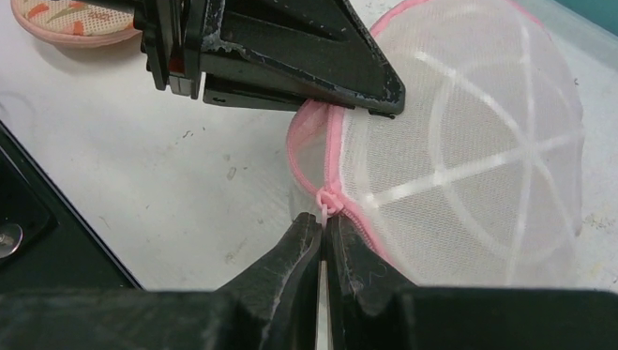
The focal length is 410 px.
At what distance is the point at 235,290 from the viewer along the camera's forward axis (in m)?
0.08

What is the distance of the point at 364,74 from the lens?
6.10 inches

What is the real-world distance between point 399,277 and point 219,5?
0.09 metres

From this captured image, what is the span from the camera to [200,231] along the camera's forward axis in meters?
0.33

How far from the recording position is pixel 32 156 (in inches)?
15.16

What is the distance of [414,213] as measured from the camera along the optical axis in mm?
154

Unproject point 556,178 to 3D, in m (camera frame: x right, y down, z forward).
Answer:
(0.116, 0.002, 0.183)

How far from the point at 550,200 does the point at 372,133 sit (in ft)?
0.30

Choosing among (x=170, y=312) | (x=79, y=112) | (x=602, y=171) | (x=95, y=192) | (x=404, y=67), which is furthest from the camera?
(x=79, y=112)

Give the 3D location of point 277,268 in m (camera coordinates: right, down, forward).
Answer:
(-0.007, 0.021, 0.092)

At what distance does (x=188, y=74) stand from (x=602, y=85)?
348 millimetres

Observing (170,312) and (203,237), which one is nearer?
(170,312)

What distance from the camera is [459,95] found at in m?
0.17

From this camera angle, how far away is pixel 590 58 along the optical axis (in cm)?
34.4

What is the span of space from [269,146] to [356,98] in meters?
0.21

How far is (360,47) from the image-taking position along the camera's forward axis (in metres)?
0.16

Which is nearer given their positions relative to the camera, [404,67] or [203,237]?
[404,67]

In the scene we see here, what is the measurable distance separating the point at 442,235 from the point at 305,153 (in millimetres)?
62

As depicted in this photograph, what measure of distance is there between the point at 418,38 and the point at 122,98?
1.055 ft

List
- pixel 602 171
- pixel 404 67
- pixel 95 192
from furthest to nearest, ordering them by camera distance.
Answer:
pixel 95 192
pixel 602 171
pixel 404 67

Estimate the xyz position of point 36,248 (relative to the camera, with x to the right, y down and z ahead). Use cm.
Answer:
(-22.0, 5.9, 33.8)

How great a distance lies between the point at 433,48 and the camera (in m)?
0.17

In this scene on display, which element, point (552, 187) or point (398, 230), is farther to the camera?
point (552, 187)
